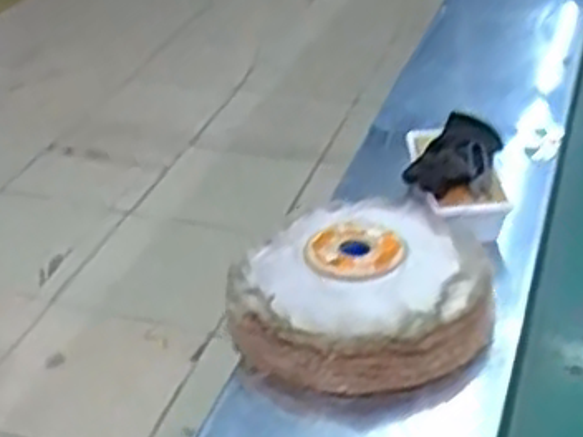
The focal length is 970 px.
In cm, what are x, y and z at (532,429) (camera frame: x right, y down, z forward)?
(19.6, 17.2, 80.8)

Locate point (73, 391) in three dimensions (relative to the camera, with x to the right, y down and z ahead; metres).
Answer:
(-0.443, 0.353, 1.952)

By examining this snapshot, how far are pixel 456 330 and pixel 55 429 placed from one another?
1.24 m

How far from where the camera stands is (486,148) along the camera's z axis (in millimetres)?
1050

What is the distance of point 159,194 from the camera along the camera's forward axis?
256.0 centimetres

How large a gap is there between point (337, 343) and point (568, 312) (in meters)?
0.24

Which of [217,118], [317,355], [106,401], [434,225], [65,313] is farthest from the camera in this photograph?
[217,118]

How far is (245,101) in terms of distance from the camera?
290.5cm

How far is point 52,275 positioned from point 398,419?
1.59 meters

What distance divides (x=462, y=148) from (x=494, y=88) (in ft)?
1.10

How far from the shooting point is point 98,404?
1.91m

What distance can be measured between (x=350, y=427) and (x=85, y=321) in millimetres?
1402

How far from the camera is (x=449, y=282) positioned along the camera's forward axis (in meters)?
0.85

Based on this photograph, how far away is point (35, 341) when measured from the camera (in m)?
2.06

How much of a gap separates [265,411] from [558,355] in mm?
264

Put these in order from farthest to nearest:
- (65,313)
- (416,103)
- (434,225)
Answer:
(65,313), (416,103), (434,225)

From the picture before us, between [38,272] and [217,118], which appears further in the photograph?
[217,118]

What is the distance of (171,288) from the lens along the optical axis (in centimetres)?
211.9

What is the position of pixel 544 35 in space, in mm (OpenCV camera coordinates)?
(354, -257, 1387)

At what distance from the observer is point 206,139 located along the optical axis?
2680mm

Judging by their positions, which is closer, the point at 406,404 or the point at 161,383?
the point at 406,404

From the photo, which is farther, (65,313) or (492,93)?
(65,313)

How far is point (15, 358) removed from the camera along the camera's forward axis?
200.9 centimetres
